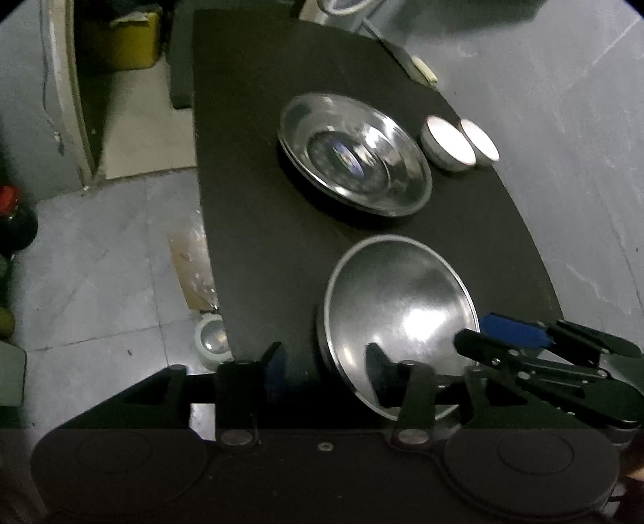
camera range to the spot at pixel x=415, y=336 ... 0.185 metres
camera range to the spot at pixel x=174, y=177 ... 1.027 metres
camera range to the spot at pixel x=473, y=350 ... 0.178 metres
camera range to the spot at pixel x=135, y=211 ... 0.915 metres
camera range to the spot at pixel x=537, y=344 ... 0.180 metres
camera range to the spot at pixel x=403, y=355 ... 0.177 metres
